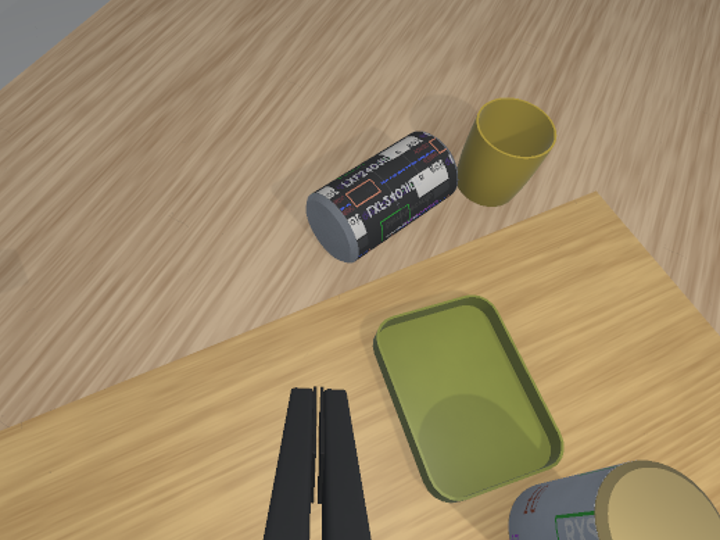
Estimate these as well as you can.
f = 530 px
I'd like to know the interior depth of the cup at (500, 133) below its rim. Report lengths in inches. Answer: 2.7
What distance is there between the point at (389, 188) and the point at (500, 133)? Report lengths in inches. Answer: 5.9
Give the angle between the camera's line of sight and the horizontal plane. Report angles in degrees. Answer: 61
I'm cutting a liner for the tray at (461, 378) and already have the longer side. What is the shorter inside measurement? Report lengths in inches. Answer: 3.9
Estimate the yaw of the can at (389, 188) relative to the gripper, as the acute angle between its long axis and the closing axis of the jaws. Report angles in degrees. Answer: 40
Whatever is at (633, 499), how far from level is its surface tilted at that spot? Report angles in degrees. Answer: 0
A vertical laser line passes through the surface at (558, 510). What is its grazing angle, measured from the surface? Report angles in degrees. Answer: 0
